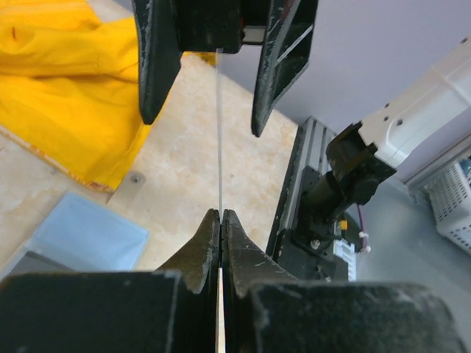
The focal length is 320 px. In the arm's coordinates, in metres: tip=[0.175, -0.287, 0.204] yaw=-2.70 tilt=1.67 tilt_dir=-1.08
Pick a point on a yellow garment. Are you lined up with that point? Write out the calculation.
Yellow garment: at (37, 64)
Spot straight below the gripper: (126, 346)
Offset right in the picture ≈ -0.188 m
Offset up in the picture ≈ 0.286 m
Picture right, in the arm's axes = (cos(yaw), sin(yaw)) = (cos(-2.70), sin(-2.70)) = (-0.904, -0.427)
Picture up, in the arm's axes = (-sin(yaw), cos(yaw)) = (0.427, -0.904)
Move = offset right · picture right + offset up · picture up = -0.188 · (-0.904, -0.427) + 0.286 · (0.427, -0.904) = (0.292, -0.178) m
Target = tip + move = (0.175, -0.287) + (0.292, -0.178) = (0.467, -0.465) m
Length of the move = √(0.292² + (-0.178)²) = 0.342 m
Lined up (within 0.02 m)? 0.342 ≥ 0.02, so no
